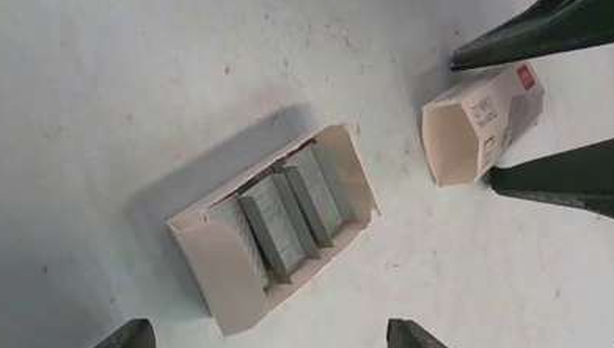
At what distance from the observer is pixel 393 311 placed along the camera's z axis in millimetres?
221

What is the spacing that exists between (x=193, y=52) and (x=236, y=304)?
65 millimetres

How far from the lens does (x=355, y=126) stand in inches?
8.52

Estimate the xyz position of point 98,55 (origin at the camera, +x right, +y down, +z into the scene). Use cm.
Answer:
(-4.8, -2.7, 15.5)

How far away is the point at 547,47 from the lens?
21.8cm

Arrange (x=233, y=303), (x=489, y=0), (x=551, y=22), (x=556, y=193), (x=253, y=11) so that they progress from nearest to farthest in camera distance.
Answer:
(x=233, y=303) < (x=253, y=11) < (x=551, y=22) < (x=556, y=193) < (x=489, y=0)

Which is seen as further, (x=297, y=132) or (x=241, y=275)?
(x=297, y=132)

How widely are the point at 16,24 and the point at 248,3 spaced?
6.7 cm

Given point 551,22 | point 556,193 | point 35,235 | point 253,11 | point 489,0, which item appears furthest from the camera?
point 489,0

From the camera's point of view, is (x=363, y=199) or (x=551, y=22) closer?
(x=363, y=199)

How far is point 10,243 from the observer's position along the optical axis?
135 millimetres

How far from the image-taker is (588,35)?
0.206 meters

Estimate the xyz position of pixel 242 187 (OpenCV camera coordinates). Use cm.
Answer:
(-1.7, 0.4, 17.4)

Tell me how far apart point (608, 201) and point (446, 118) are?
0.195 feet

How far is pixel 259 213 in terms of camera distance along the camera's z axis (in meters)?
0.172

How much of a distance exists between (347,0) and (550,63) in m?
0.139

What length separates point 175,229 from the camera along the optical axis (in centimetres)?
16.1

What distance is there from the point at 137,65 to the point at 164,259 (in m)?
0.047

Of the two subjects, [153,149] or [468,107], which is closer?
[153,149]

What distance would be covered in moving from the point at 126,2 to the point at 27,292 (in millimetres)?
71

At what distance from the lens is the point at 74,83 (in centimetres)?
15.0

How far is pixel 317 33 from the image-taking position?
20.9 centimetres

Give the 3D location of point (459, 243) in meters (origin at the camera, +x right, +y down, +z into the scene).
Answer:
(0.056, 0.026, 0.252)
